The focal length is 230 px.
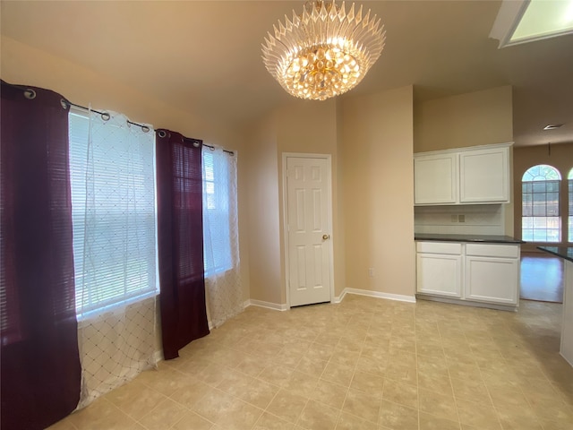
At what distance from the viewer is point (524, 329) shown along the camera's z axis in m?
2.46

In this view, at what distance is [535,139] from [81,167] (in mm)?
8806

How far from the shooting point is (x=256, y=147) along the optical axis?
10.5ft

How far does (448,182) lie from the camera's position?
10.6 ft

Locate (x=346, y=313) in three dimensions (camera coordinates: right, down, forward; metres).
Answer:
(0.76, 1.24, 2.96)

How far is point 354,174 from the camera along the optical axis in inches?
138

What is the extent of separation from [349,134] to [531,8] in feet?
6.50

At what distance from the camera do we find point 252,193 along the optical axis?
129 inches

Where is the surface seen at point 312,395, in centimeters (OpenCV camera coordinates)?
(19, 129, 167)

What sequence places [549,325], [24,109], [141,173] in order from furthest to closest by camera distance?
[549,325]
[141,173]
[24,109]

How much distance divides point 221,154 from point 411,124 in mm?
2514

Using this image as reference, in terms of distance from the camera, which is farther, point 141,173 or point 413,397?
point 141,173

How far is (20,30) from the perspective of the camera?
1379 millimetres

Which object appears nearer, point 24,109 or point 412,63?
point 24,109

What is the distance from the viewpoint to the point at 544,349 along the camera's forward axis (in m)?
2.11

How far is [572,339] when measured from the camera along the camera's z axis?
1.91 metres

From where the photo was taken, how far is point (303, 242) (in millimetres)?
3201

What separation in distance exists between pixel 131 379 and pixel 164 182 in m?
1.65

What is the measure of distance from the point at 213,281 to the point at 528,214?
8699 mm

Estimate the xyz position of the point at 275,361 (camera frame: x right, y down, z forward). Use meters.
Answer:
(-0.10, 1.29, 2.07)

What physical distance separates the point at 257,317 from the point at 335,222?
1.62m

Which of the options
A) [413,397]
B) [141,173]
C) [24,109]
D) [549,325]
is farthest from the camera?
[549,325]

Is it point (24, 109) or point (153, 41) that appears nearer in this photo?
point (24, 109)
